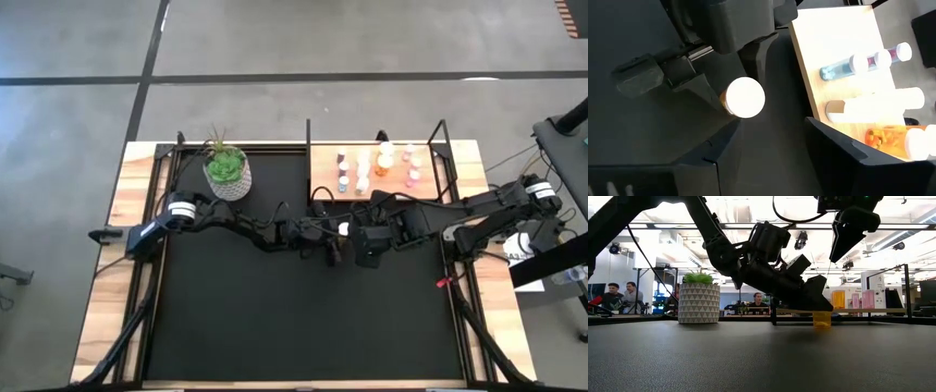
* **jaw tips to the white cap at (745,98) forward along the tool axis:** 8.4 cm
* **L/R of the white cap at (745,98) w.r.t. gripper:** Left
